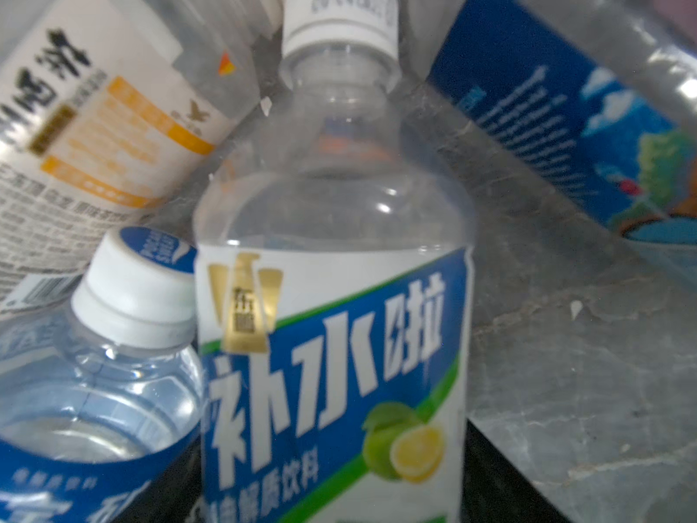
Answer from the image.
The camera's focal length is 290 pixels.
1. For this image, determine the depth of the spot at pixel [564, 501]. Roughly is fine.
13 centimeters or so.
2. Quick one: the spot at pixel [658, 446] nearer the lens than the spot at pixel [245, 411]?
no
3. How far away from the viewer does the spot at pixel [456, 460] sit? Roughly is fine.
6 centimeters or so.
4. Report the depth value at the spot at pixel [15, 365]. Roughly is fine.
7 centimeters, roughly.
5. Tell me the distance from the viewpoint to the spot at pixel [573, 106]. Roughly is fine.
I'd estimate 6 centimeters.
